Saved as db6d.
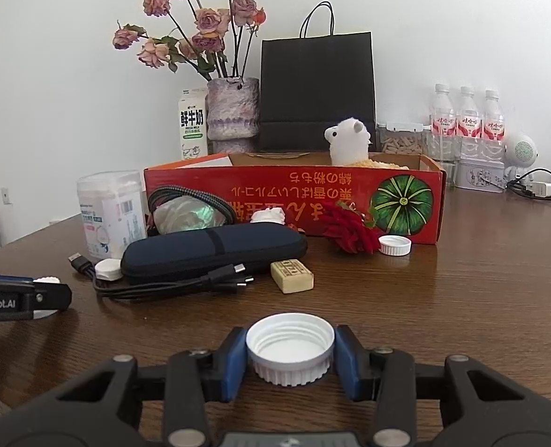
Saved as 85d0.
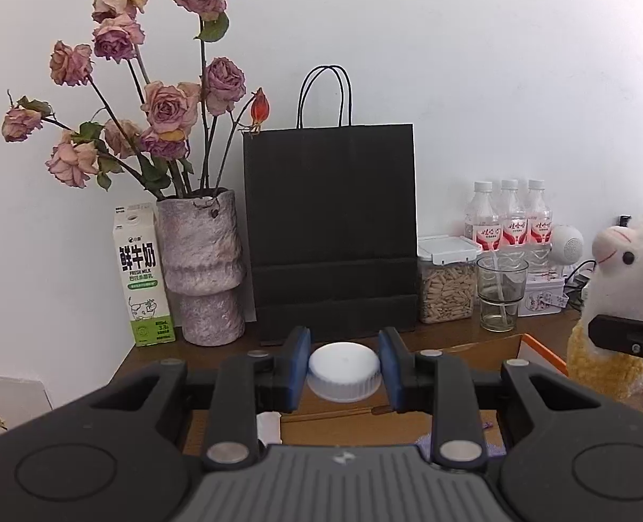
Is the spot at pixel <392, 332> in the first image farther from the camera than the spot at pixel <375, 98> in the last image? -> Nope.
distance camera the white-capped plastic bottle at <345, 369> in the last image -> 12.1cm.
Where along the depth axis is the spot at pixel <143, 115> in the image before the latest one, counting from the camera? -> 98.7cm.
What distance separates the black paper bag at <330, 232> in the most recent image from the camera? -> 58.9cm.
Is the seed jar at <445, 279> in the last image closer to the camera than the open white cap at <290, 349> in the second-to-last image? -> Nope.
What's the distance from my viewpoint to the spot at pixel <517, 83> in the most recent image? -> 65.1cm.
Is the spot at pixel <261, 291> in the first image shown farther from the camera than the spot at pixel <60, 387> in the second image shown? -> Nope.
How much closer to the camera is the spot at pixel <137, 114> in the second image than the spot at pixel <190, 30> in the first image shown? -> 25.4cm.
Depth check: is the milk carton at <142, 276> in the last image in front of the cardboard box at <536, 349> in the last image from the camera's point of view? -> Nope.
